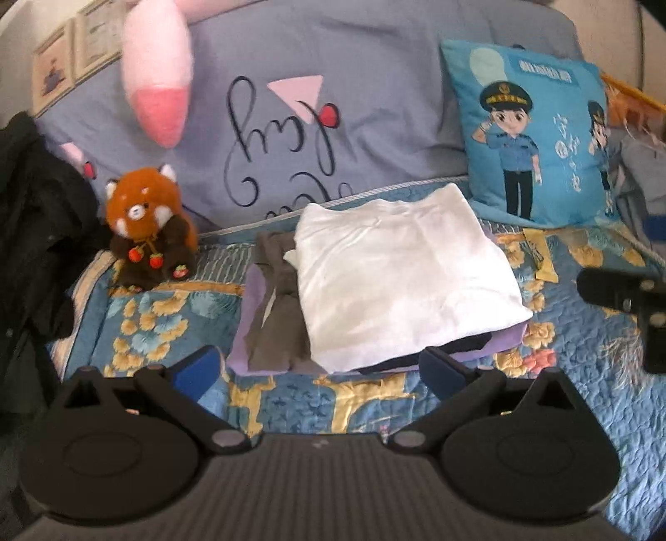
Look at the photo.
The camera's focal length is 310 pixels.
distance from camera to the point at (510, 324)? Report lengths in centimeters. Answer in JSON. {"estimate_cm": 27.2}
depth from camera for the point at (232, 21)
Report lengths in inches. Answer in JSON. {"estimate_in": 16.8}
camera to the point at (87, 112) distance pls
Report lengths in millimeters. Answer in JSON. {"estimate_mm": 489}
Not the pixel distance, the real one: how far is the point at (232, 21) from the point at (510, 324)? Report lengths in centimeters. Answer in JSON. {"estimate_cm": 65.7}
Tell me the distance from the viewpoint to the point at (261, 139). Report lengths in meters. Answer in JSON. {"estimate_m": 0.549}
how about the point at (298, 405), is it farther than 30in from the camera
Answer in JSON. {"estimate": false}
